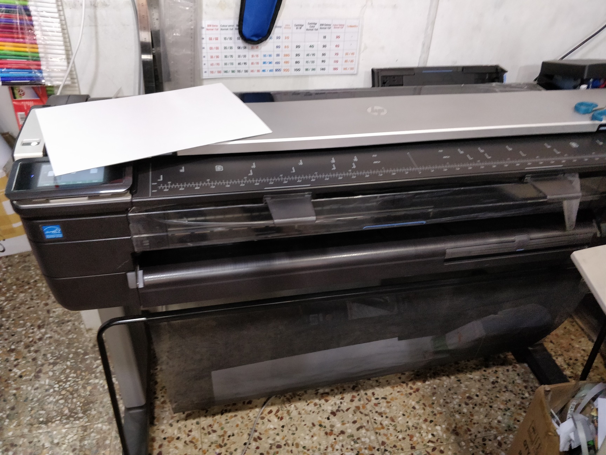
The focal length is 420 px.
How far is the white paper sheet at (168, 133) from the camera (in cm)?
80.4
